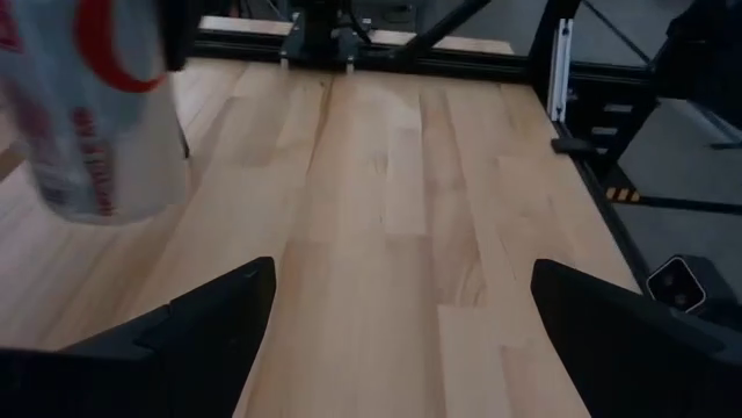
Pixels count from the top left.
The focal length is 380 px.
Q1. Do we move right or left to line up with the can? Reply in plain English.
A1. The answer is left.

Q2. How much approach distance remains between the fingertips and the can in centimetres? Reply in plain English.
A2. 6.1 cm forward.

